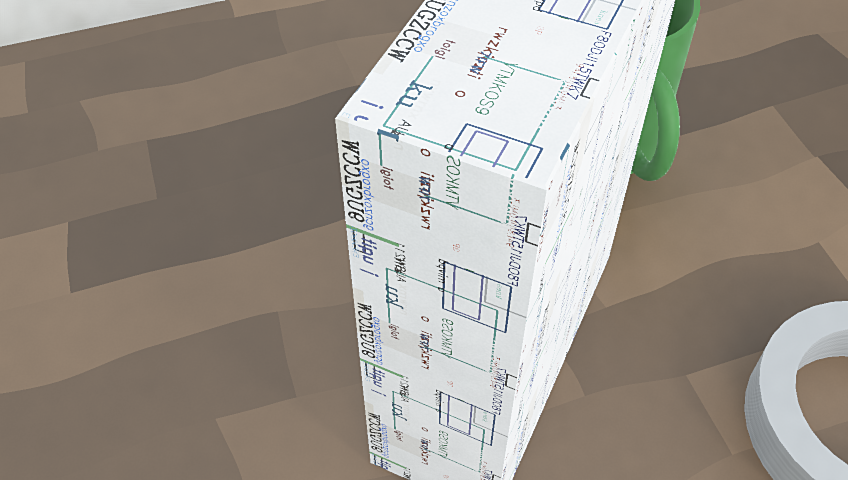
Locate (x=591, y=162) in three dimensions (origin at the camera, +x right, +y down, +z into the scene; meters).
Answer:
(0.052, -0.024, 0.284)

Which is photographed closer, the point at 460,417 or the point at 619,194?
the point at 460,417

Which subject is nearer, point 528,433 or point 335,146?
point 528,433

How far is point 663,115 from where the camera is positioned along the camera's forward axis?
1.432 ft

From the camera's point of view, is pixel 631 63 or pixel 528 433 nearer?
pixel 631 63

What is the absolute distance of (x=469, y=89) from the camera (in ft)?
0.81

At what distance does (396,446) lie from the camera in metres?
0.38

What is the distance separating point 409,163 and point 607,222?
0.18 metres

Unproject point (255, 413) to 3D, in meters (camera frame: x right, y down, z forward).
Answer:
(-0.077, 0.079, 0.419)

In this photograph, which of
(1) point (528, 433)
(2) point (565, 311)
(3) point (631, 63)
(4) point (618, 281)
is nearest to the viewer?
(3) point (631, 63)

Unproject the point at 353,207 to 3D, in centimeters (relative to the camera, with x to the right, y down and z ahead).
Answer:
(-2.0, -0.9, 26.7)

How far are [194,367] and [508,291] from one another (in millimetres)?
221

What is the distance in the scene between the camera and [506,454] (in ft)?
1.13

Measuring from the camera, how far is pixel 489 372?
0.988 ft

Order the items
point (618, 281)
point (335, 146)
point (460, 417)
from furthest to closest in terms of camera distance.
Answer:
point (335, 146)
point (618, 281)
point (460, 417)

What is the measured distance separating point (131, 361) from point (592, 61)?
281 millimetres

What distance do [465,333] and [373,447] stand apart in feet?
0.39

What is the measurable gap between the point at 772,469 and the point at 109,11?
570mm

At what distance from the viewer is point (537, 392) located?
0.37m

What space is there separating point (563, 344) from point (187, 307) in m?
0.19

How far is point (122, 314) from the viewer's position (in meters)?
0.45

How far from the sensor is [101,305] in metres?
0.46

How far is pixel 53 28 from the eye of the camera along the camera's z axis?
0.70 meters
